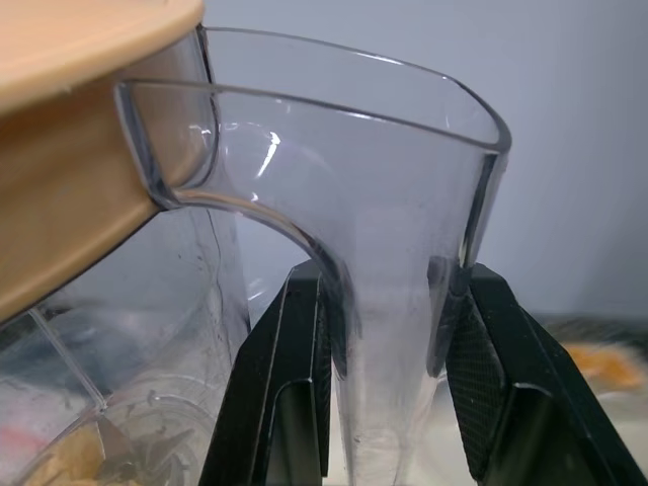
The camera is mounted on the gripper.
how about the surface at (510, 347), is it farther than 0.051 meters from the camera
yes

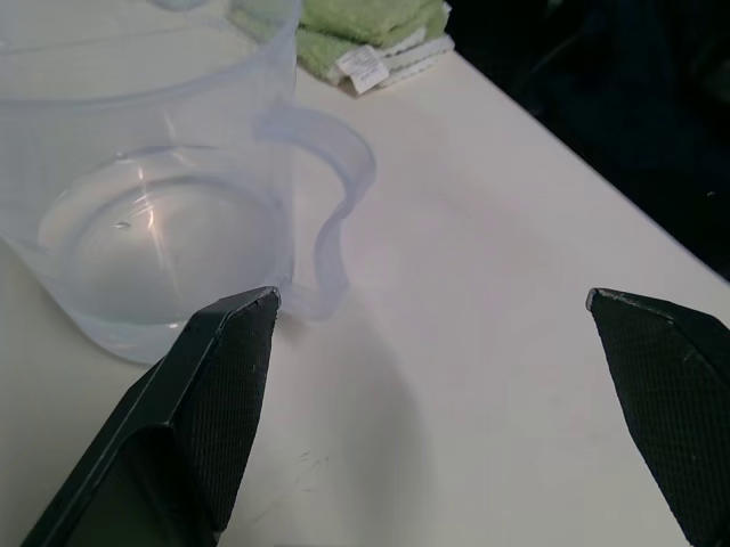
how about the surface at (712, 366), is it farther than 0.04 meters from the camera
yes

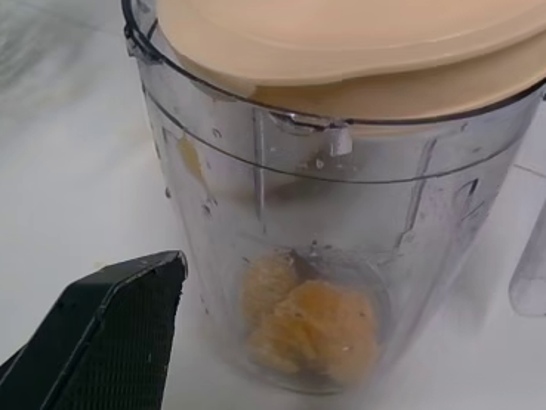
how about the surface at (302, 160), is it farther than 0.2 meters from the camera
no

